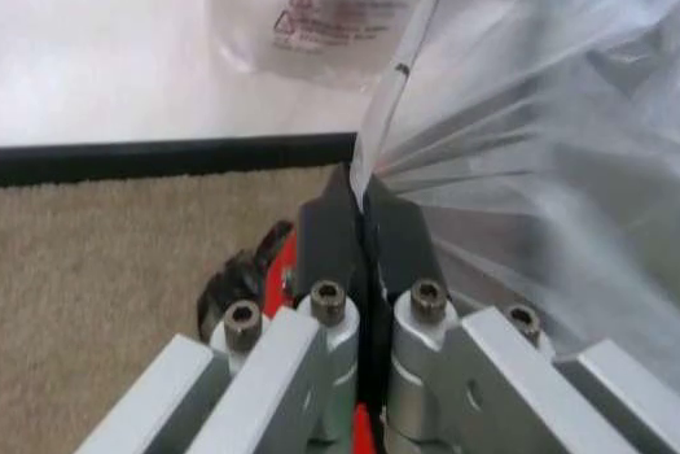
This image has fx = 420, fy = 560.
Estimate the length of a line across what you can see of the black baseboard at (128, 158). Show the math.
Actual size ≈ 4.1 cm
Edge pixels: (128, 144), (129, 177)
Apparent size = √((129 − 128)² + (177 − 144)²) = 33 px
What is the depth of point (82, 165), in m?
0.491
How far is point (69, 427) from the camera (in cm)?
40.6
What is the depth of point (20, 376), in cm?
41.2
